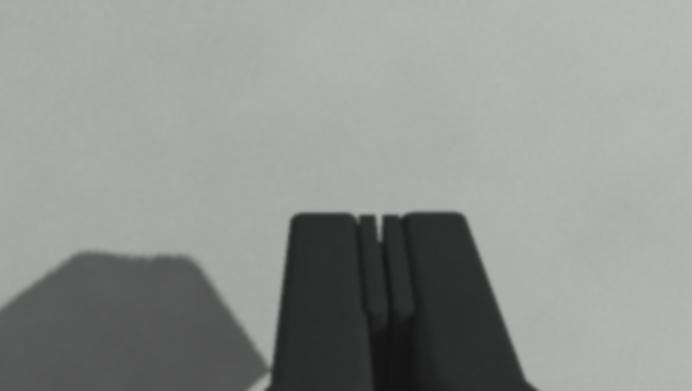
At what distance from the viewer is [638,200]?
6.20 inches

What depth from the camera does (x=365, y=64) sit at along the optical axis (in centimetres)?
14.2

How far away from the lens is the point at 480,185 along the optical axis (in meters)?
0.150

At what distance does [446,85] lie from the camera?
14.6cm

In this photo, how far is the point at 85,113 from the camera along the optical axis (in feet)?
0.434

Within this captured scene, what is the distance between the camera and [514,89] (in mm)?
149

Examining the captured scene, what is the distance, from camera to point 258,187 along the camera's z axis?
140 millimetres

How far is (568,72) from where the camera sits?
0.151 metres
